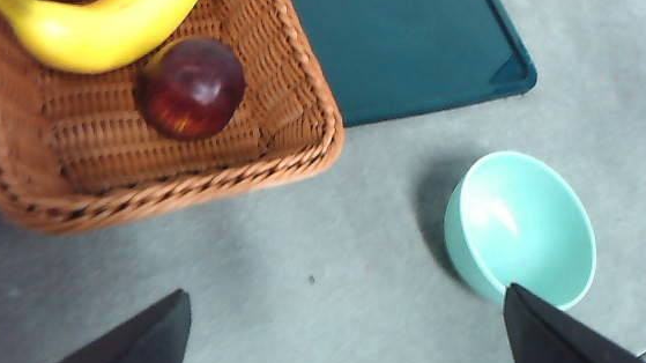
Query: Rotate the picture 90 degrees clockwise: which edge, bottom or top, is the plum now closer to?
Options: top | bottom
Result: top
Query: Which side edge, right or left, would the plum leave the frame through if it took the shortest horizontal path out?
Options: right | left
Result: left
